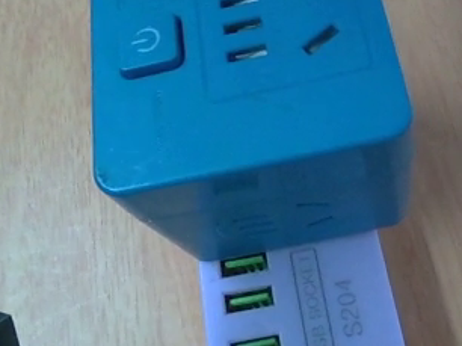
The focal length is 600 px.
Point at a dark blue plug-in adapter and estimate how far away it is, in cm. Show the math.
Position in the image: (251, 109)
Edge pixels: (94, 122), (395, 49)
Apparent span = √((395 − 94)² + (122 − 49)²) = 310 px
Physical span ≈ 5.8 cm
Distance from the camera = focal length × physical span ÷ apparent span = 600 × 5.8 ÷ 310 = 11.2 cm
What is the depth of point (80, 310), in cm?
18.7
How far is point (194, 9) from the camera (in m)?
0.118
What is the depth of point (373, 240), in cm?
15.6
